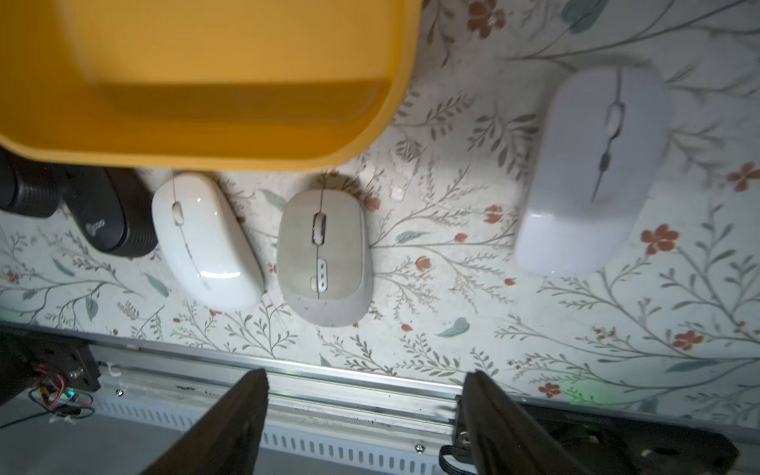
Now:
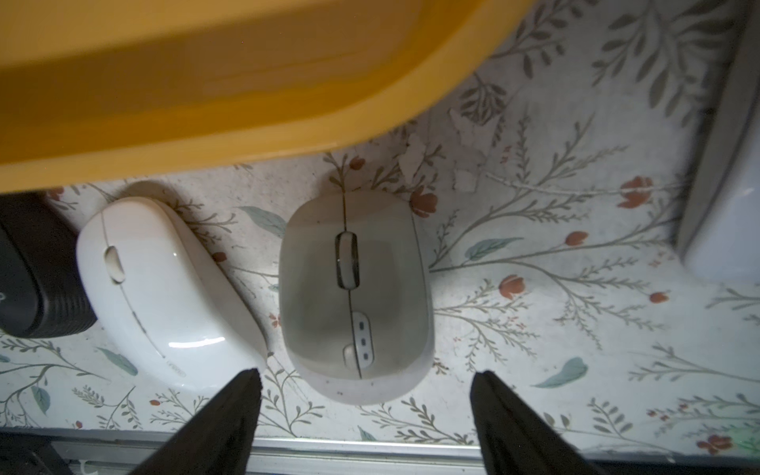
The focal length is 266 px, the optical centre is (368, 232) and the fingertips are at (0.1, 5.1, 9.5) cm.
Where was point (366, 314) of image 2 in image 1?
[325, 260]
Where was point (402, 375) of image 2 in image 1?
[345, 302]
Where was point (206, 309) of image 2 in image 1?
[231, 251]
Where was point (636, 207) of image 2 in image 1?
[494, 223]
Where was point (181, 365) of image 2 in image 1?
[210, 283]
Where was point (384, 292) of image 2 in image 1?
[338, 249]
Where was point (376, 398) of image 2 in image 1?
[328, 317]
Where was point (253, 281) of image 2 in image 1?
[261, 239]
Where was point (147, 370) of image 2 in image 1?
[185, 286]
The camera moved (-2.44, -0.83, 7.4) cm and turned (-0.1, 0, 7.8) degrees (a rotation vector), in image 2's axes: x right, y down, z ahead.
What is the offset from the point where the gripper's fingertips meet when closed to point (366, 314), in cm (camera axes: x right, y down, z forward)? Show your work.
Same point in image 1: (325, 260)
Lens distortion: small
Without the rotation = (325, 260) rotated by (0.1, 0, -7.8) degrees = (329, 265)
Shift in y = 265 − 314 = -49 px
Pixels from centre = 265 − 232 = 33 px
Depth = (focal length × move down − pixels from centre × move ahead) ÷ shift = (266 × (-0.83) − 33 × 7.4) ÷ (-49) = (-220.78 − 244.2) ÷ (-49) = -464.98 ÷ (-49) = 9.5 cm
Right of the camera ≈ -0.1 cm
Down from the camera ≈ 2.7 cm
From the fingertips = (right, down, depth) − fingertips = (-0.1, 2.7, 9.5) − (0.1, 5.1, 9.5) = (-0.2, -2.4, 0.0) cm
Would the fingertips close on that exact spot? no
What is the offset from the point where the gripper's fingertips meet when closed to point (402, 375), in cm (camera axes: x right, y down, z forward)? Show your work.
Same point in image 1: (345, 302)
Lens distortion: small
Without the rotation = (345, 302) rotated by (0.1, 0, -7.8) degrees = (355, 304)
Shift in y = 304 − 375 = -71 px
Pixels from centre = 304 − 232 = 72 px
Depth = (focal length × move down − pixels from centre × move ahead) ÷ shift = (266 × (-0.83) − 72 × 7.4) ÷ (-71) = (-220.78 − 532.8) ÷ (-71) = -753.58 ÷ (-71) = 10.6 cm
Right of the camera ≈ 1.4 cm
Down from the camera ≈ 5.3 cm
From the fingertips = (right, down, depth) − fingertips = (1.4, 5.3, 10.6) − (0.1, 5.1, 9.5) = (1.3, 0.2, 1.1) cm
Would the fingertips close on that exact spot? maybe
